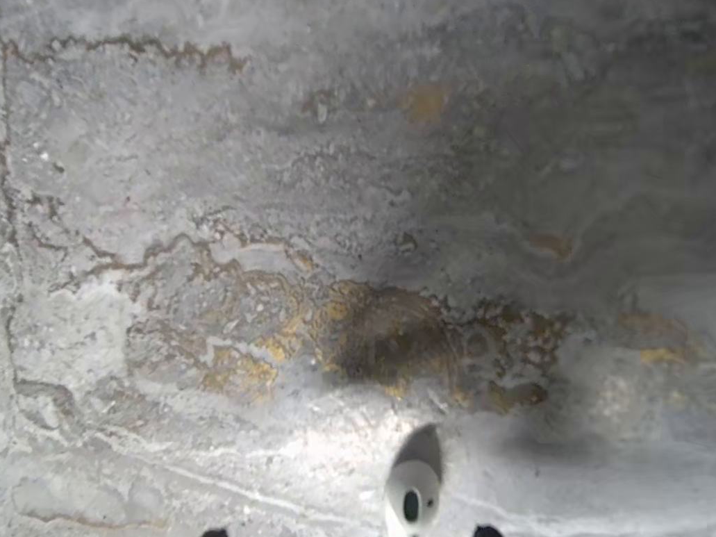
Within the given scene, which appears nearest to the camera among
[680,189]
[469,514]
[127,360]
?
[680,189]

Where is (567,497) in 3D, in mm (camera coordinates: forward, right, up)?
(109, 50, -51)

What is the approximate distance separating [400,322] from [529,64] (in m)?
0.06

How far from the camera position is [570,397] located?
10.5 centimetres

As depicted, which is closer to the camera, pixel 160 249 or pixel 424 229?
pixel 424 229

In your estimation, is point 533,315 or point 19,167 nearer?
point 533,315

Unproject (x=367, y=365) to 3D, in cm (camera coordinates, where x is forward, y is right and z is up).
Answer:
(11.8, 0.2, -2.3)

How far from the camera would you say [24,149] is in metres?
0.14

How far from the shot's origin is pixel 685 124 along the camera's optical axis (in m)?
0.09

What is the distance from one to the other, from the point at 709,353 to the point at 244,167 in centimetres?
11.0

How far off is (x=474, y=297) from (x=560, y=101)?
0.137ft

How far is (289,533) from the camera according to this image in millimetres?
135

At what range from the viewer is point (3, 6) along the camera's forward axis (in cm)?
12.8

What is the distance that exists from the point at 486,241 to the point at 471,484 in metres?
0.06

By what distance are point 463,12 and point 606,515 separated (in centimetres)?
11.0

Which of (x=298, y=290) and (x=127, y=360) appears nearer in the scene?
(x=298, y=290)

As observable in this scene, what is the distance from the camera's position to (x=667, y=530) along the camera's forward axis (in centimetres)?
10.4

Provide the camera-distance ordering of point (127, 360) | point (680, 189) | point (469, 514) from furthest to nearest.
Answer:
1. point (127, 360)
2. point (469, 514)
3. point (680, 189)

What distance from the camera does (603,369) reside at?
10.2 cm

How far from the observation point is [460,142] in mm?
102

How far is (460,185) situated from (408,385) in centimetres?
4.7

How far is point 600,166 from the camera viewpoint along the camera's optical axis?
9.5 centimetres

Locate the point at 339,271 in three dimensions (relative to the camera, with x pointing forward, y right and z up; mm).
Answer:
(115, -5, -1)
